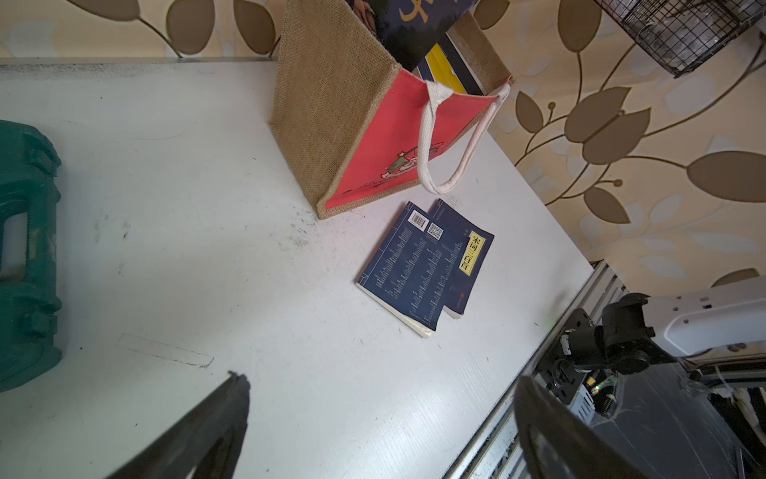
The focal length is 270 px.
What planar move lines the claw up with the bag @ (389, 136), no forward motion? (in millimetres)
10 mm to the right and 45 mm up.

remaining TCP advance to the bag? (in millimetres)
~278 mm.

